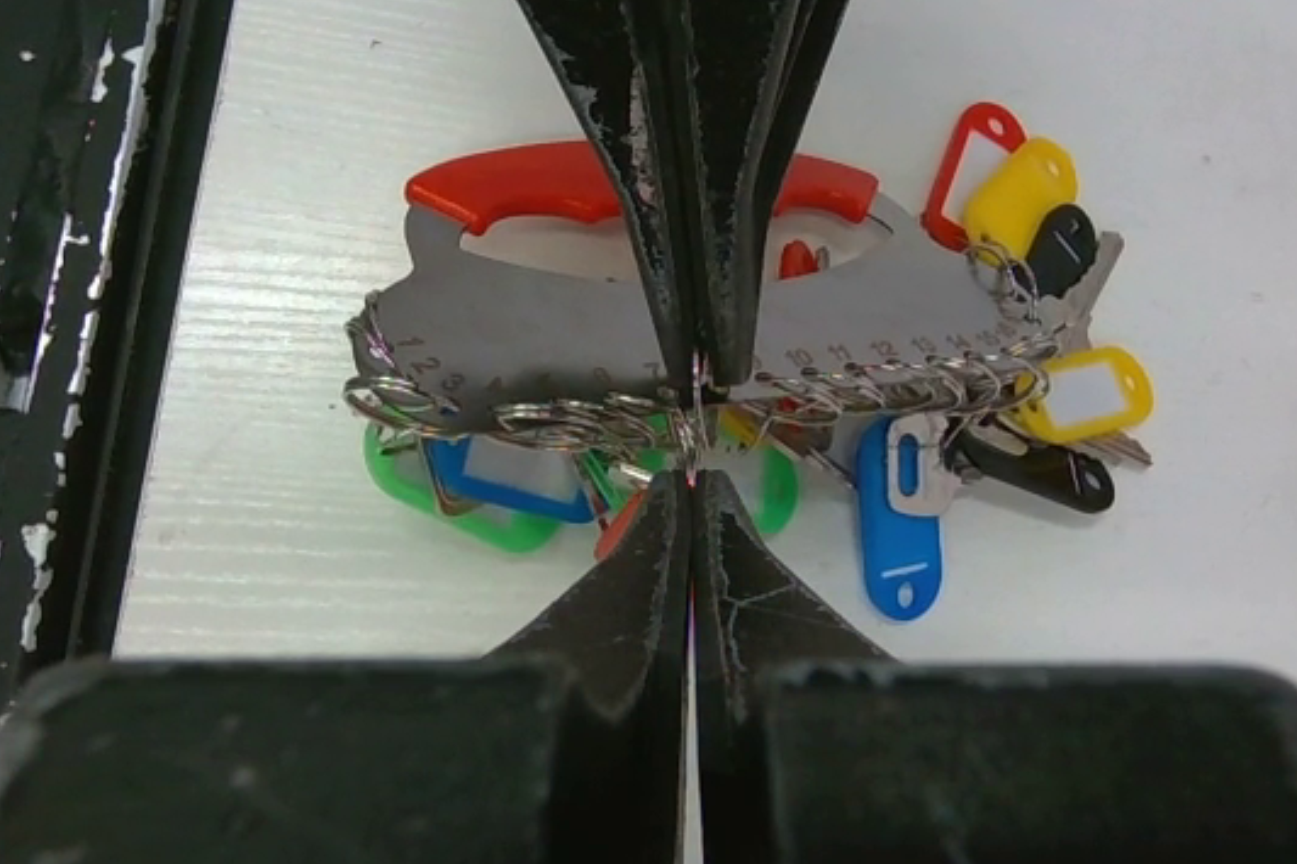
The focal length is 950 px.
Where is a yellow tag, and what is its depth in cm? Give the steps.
Location: (1037, 181)
Opposite edges: (994, 173), (1041, 219)
Size in pixels = sqrt((1041 - 994)^2 + (219 - 173)^2) = 66 px
Real size: about 1.7 cm
Distance from the camera = focal length * real size / size in pixels = 950 * 1.7 / 66 = 24.5 cm
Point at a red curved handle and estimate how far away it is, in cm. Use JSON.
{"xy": [487, 188], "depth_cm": 20.6}
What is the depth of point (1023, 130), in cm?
26.2
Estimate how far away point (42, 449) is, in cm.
19.3
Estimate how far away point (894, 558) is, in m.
0.222
